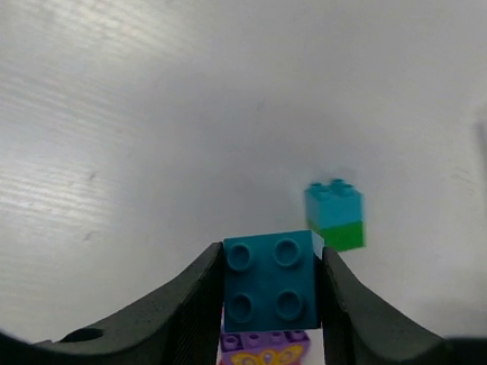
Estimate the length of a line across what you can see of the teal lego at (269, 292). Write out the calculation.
True size ≈ 3.0 cm
Endpoints: (266, 233), (271, 330)
Apparent size = √((271 − 266)² + (330 − 233)²) = 97 px
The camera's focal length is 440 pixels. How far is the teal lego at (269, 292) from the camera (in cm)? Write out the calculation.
Depth = focal length × true size ÷ apparent size = 440 × 3.0 ÷ 97 = 13.6 cm
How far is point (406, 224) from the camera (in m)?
0.339
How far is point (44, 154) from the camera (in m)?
0.259
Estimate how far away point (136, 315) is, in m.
0.087
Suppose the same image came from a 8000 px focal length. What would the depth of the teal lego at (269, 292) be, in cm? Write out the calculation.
Depth = focal length × true size ÷ apparent size = 8000 × 3.0 ÷ 97 = 247.4 cm
